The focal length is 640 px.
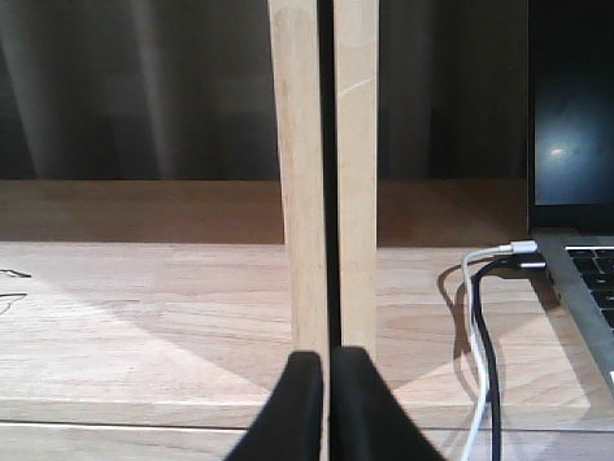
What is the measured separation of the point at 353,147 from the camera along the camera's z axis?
10.73 inches

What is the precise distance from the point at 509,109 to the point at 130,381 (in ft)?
1.500

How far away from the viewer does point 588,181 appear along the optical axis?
0.462m

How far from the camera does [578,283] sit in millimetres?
409

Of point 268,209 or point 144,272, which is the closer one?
point 144,272

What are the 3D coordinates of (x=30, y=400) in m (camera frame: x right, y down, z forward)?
(-0.149, 0.092, 0.353)

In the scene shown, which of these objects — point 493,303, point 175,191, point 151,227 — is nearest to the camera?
point 493,303

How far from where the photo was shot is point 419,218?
523 mm

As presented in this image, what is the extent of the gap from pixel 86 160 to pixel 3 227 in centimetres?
17.9

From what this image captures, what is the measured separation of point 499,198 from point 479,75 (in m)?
0.140

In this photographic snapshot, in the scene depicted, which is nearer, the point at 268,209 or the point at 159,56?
the point at 268,209

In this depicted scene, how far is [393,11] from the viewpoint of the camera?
597mm

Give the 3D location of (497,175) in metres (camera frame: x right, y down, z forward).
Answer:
(0.200, -0.057, 0.666)

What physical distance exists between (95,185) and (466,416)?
16.57 inches

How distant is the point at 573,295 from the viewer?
396 millimetres

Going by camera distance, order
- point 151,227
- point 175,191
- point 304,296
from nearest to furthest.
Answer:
point 304,296, point 151,227, point 175,191

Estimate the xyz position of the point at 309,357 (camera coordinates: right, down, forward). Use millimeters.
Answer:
(0, 22, 113)

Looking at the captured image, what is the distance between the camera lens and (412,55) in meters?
0.612

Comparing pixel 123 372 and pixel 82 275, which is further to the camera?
pixel 82 275

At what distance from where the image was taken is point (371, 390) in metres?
0.097

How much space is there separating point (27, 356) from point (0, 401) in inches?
1.34

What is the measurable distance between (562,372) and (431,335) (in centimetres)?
7.5

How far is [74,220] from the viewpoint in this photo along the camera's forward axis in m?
0.544
